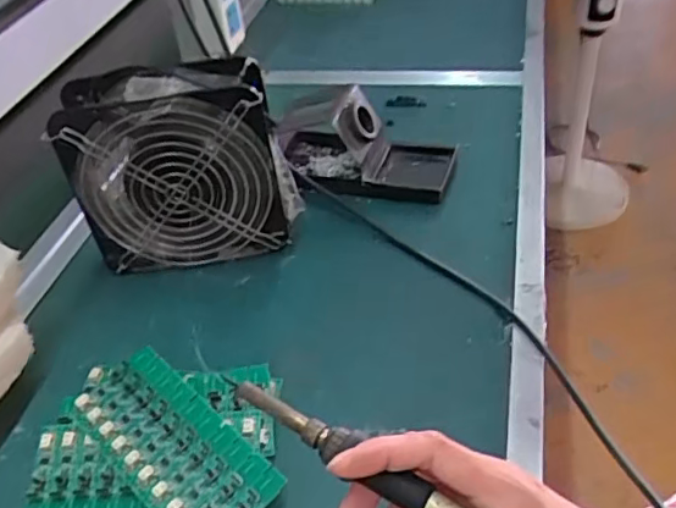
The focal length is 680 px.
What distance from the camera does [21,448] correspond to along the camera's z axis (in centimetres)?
44.4

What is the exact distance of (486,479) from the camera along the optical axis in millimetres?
302

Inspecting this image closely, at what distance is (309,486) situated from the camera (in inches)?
15.08

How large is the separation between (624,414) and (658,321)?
264 mm

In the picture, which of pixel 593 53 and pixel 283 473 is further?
pixel 593 53

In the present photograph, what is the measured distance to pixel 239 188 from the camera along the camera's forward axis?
1.690ft

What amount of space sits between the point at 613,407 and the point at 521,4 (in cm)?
84.9

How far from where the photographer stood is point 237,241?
54.6 cm

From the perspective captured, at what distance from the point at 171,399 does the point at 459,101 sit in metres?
0.468

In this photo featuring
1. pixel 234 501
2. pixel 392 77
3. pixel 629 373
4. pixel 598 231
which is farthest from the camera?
pixel 598 231

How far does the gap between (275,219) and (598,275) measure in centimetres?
126.4

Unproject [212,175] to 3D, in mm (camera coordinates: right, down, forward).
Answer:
(-92, -58, 503)

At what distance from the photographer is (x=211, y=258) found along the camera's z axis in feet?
1.827

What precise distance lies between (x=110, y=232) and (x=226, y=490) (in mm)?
240

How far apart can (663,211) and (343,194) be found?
4.609 ft

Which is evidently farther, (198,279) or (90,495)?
(198,279)

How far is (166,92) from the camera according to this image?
0.465 meters

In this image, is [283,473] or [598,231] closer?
[283,473]

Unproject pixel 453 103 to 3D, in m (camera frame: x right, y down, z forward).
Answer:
(0.124, -0.162, 0.731)

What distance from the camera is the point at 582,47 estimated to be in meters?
1.712

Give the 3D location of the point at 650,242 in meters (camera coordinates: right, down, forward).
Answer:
(0.768, -0.028, 1.673)

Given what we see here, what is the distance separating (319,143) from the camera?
0.663 m

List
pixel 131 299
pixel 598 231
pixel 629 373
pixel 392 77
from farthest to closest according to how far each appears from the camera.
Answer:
pixel 598 231 > pixel 629 373 > pixel 392 77 > pixel 131 299
